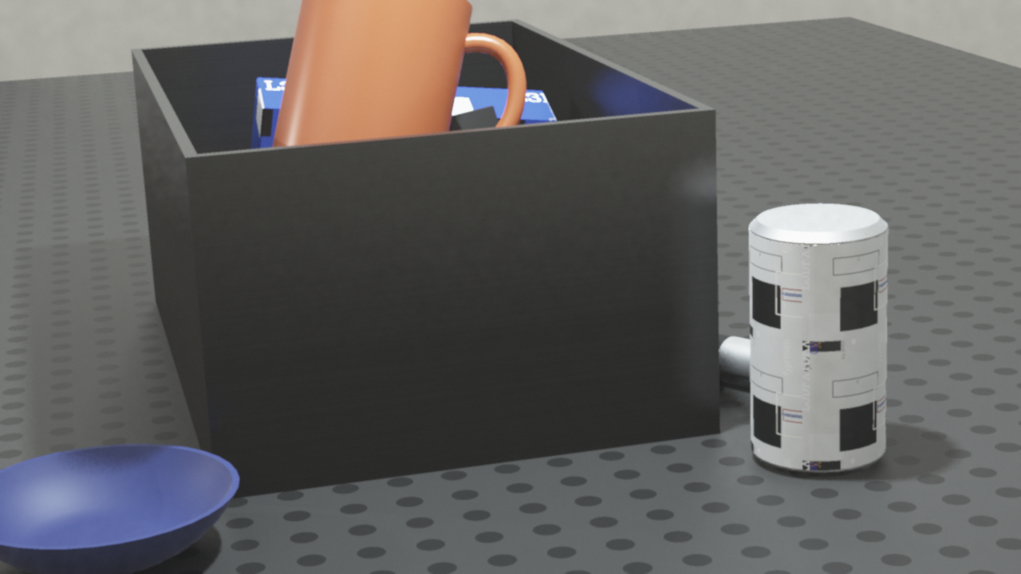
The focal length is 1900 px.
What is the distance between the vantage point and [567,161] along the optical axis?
3.026 feet

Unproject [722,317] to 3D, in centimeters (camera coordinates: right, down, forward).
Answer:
(13.2, 1.9, 118.1)

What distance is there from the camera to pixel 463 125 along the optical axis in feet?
3.415

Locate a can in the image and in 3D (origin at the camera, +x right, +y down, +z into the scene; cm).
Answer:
[818, 338], at (14.5, 2.4, 89.4)

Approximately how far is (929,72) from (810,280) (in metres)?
1.198

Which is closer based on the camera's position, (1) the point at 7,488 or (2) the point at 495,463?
(1) the point at 7,488

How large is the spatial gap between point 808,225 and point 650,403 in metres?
0.132

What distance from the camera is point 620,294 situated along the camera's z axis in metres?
0.947

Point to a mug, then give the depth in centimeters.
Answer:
[383, 70], 95.2 centimeters

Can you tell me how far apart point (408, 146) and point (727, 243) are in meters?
0.502

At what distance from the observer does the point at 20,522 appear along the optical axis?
878 millimetres

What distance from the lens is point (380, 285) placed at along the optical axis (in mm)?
914

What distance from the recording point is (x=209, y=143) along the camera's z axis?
125.2 centimetres

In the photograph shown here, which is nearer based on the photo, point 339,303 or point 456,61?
point 339,303

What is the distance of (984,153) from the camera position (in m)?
1.615

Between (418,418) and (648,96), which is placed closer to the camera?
(418,418)

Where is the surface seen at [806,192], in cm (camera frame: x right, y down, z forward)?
(23.5, -7.5, 150.2)

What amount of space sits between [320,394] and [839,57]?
1.348 m

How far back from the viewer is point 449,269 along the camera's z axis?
0.921 metres
